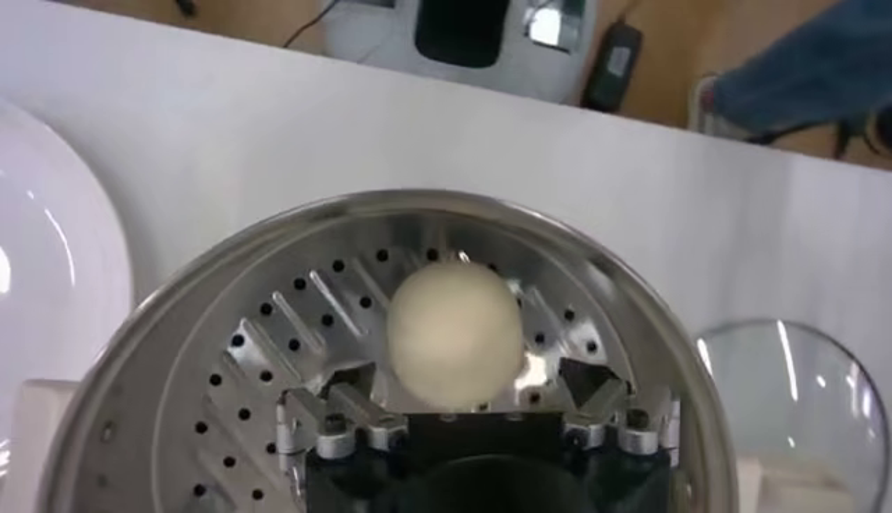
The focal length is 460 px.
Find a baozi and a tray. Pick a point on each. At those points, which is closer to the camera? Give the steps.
Baozi: pixel (450, 332), depth: about 21.7 cm
Tray: pixel (265, 377), depth: about 25.7 cm
Compare the depths: 21.7 < 25.7
Closer to the camera: baozi
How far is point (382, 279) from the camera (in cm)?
25.6
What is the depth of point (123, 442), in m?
0.221
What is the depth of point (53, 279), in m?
0.362
